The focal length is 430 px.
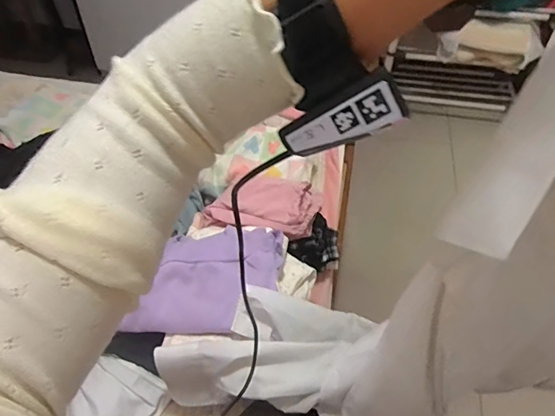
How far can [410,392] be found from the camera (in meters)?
0.477

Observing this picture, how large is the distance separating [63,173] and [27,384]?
98 mm

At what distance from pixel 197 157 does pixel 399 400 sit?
0.388 metres

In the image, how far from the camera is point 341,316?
656mm

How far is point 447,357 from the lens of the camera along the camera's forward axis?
0.417m

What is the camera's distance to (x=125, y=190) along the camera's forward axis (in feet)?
0.713

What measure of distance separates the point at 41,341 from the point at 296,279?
578 mm

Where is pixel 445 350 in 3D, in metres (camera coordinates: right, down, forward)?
(0.158, 0.134, 0.414)

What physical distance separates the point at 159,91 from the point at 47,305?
0.120 m

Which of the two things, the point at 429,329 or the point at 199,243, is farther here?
the point at 199,243

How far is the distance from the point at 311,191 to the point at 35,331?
697mm

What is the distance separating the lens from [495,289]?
35.7cm

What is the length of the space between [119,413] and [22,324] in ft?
1.899

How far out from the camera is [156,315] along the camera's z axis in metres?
0.719

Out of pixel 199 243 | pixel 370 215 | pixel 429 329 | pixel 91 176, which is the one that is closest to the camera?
pixel 91 176

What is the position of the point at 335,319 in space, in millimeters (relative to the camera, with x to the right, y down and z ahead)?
(87, 167, 652)

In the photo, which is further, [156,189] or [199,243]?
[199,243]

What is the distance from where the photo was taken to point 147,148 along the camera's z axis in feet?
0.749

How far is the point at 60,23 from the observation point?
87.69 inches

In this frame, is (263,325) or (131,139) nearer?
(131,139)

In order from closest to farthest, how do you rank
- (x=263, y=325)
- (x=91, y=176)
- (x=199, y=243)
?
(x=91, y=176) < (x=263, y=325) < (x=199, y=243)

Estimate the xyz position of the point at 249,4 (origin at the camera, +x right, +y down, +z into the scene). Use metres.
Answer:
(-0.015, -0.103, 0.218)

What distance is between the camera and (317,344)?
647mm
